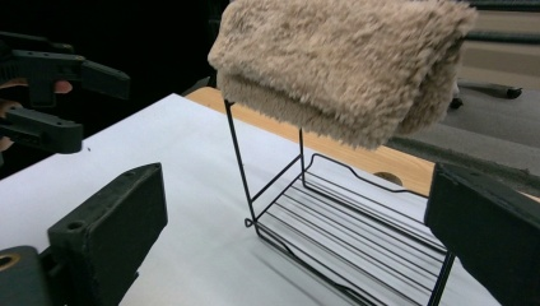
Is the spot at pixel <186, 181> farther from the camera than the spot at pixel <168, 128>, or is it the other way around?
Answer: the spot at pixel <168, 128>
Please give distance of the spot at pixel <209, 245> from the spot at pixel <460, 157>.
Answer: about 132.1 cm
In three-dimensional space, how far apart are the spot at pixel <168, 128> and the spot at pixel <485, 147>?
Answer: about 141.7 cm
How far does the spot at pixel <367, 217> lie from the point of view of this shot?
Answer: about 36.3 cm
